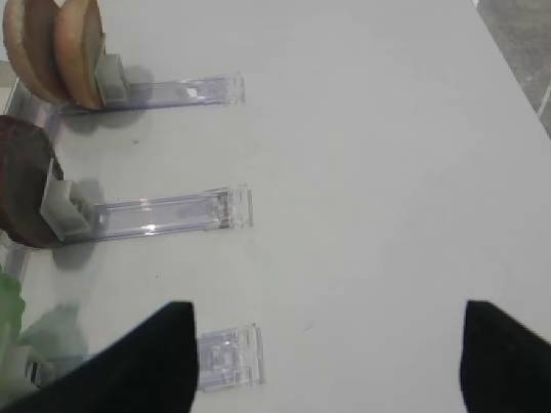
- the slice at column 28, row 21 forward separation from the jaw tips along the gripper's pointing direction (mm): 246
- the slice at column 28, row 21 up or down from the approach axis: up
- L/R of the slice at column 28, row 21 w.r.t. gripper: left
